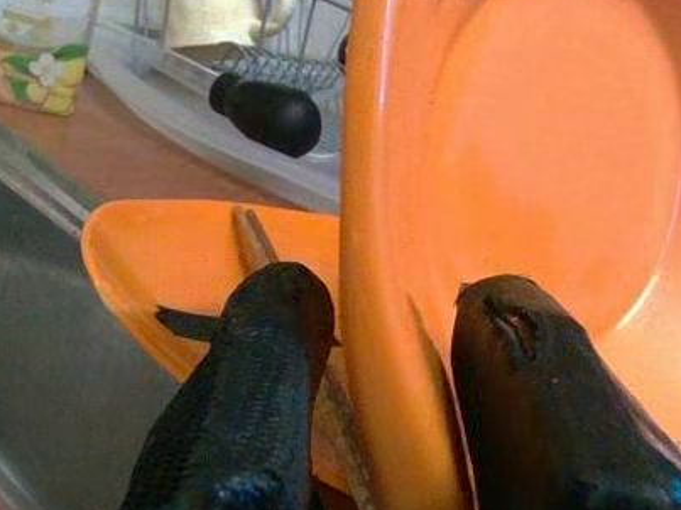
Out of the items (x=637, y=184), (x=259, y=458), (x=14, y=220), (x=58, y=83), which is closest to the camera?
(x=259, y=458)

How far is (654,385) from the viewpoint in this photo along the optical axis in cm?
16.3

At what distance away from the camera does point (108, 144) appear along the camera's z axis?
0.416 metres

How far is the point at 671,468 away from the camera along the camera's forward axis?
0.063m

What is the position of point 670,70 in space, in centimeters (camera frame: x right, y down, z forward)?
(7.8, -4.4, 16.3)

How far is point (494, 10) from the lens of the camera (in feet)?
0.425

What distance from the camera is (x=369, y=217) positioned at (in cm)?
7.7

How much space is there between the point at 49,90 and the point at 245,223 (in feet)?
0.561

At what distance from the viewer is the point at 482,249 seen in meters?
0.134

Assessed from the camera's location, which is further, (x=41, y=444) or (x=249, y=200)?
(x=249, y=200)

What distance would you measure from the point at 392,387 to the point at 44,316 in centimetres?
27.8

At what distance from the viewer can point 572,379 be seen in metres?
0.070

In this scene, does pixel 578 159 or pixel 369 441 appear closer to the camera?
pixel 369 441

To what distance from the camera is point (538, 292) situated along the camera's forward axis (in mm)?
85

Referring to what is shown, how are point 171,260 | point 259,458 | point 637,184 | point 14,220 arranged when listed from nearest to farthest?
point 259,458 → point 637,184 → point 171,260 → point 14,220

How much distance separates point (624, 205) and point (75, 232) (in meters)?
0.233

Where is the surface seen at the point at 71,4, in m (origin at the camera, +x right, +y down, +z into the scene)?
(-0.157, -0.146, 0.392)

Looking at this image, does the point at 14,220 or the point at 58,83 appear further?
the point at 58,83

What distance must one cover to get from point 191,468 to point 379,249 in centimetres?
3.1

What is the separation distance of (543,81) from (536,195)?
23 mm

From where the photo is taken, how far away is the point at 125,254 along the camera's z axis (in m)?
0.252

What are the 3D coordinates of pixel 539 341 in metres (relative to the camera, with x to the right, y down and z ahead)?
(0.022, 0.010, 0.075)

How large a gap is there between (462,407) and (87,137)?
377 mm
